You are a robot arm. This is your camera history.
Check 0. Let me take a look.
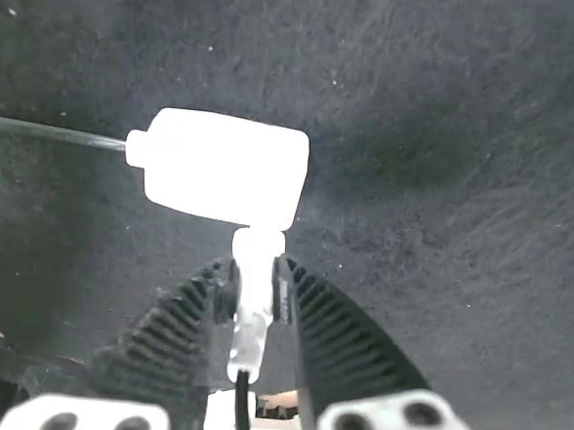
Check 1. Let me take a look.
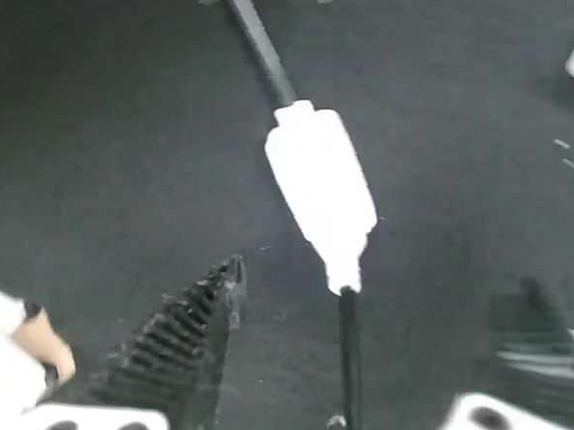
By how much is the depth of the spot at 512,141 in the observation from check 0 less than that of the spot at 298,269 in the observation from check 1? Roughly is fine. 8 centimetres.
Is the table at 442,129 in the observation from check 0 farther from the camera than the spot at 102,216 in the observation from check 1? No.
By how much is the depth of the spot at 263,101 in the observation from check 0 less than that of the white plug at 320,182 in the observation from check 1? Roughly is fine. 5 centimetres.
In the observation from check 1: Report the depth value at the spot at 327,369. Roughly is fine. ~25 centimetres.
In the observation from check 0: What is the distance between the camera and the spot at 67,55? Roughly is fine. ~13 centimetres.
